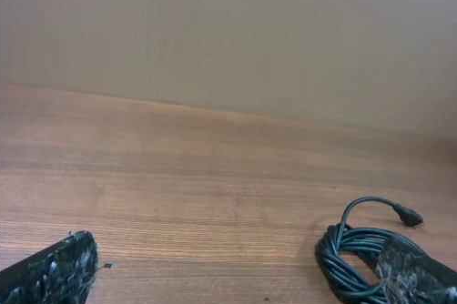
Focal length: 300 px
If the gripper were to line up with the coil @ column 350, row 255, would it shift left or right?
Right.

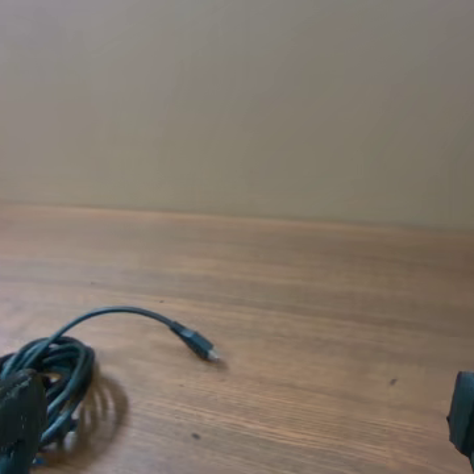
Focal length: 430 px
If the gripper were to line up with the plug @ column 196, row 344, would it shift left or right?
Left.

